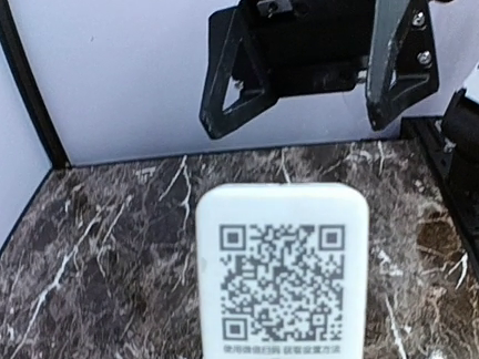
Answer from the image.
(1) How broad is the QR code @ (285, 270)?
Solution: 25mm
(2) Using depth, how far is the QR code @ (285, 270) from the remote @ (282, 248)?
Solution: 5mm
